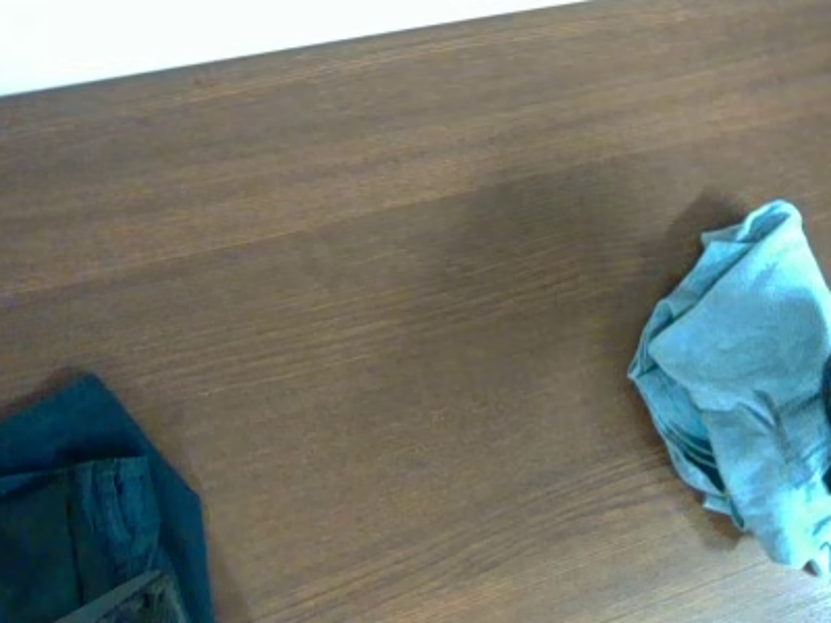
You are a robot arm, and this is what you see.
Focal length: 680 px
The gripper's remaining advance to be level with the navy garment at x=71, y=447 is 11.2 inches.
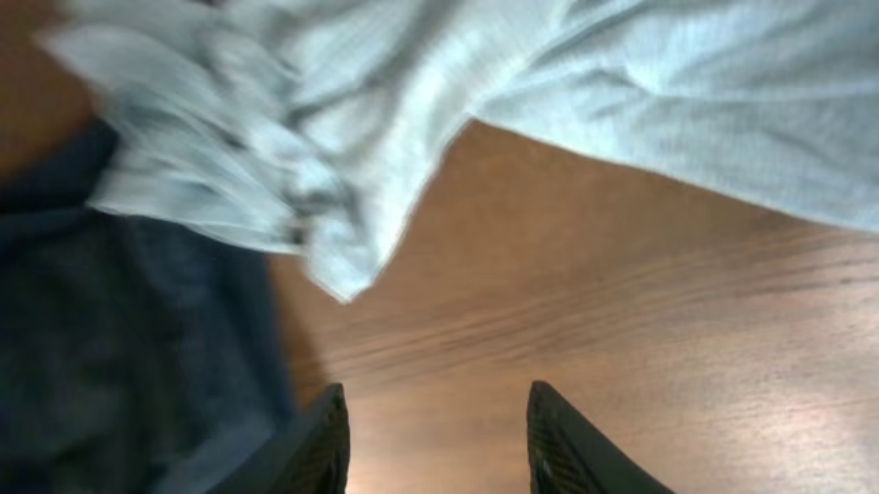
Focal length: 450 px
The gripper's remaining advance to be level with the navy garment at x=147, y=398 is 4.0 inches.
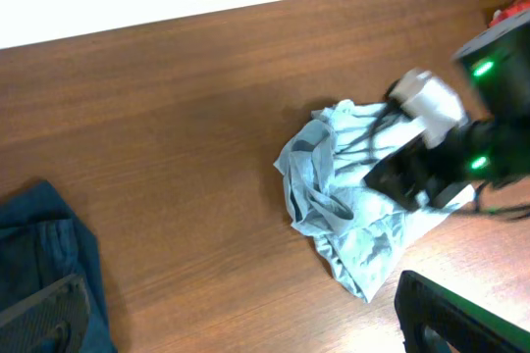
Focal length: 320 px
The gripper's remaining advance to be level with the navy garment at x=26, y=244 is 9.5 inches.
